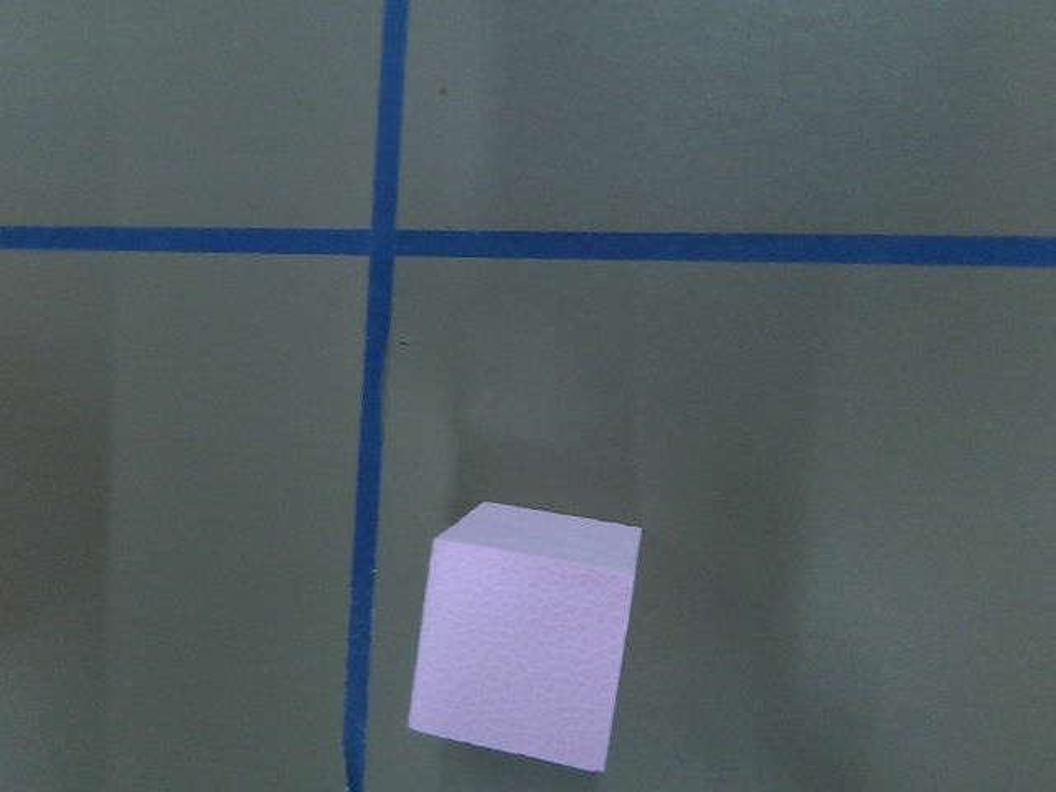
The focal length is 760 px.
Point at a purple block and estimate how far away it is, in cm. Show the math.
Pixel: (530, 589)
Opposite edges: (422, 617), (623, 650)
Size in pixels = √((623 - 422)² + (650 - 617)²) = 204 px
Physical size ≈ 6.1 cm
Depth = focal length × physical size / size in pixels = 760 × 6.1 / 204 = 22.7 cm
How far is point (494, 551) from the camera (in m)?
0.23
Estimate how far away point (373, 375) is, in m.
0.30
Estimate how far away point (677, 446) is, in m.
0.28
